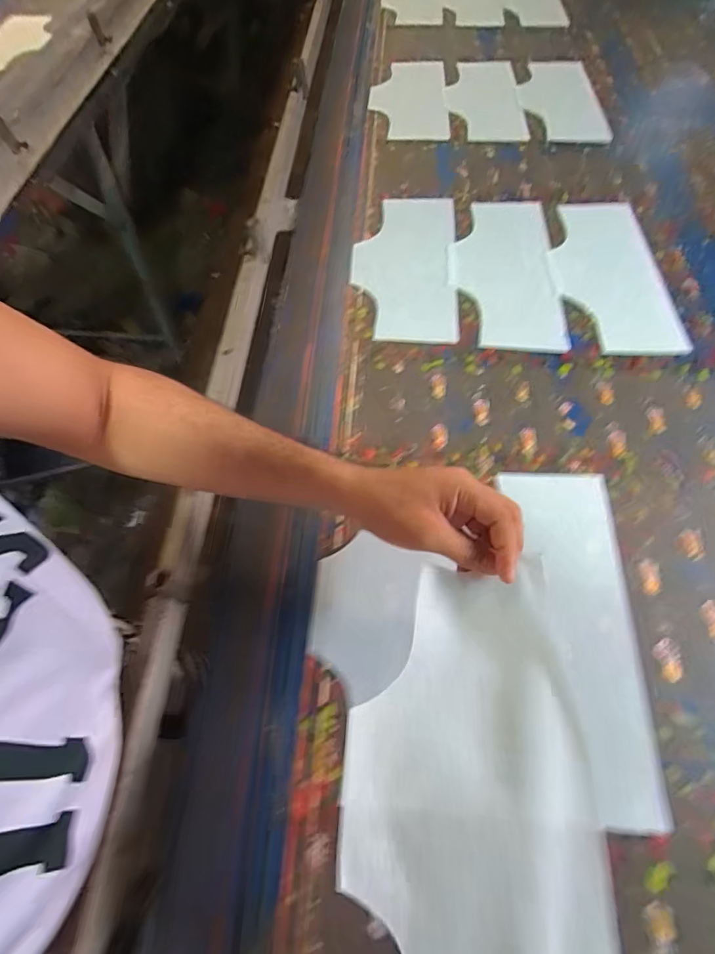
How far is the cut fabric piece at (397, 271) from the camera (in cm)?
69.3
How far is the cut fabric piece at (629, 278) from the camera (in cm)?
67.8
